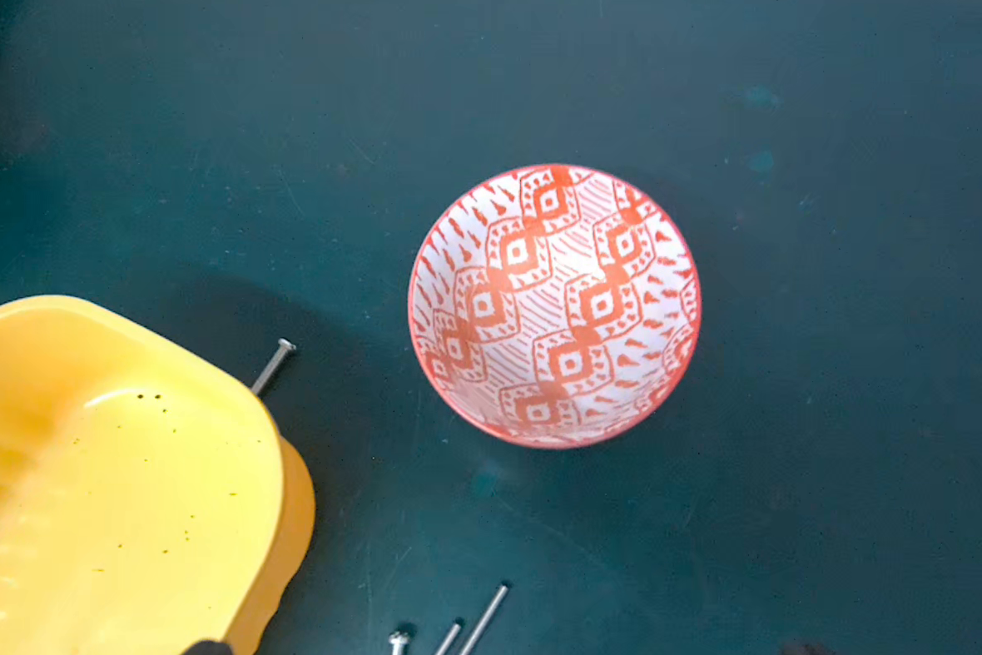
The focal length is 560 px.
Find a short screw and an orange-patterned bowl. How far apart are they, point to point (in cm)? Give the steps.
Short screw: pixel (397, 638), depth ≈ 23.7 cm
Orange-patterned bowl: pixel (552, 275), depth ≈ 27.6 cm
Gap in the image plane ≈ 16.5 cm
Depth gap = 27.6 - 23.7 = 3.9 cm
Straight-line distance = sqrt(gap in the image plane^2 + depth gap^2) = sqrt(16.5^2 + 3.9^2) = 17.0 cm
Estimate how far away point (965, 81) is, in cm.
32.7
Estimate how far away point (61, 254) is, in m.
0.32
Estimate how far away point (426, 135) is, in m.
0.34
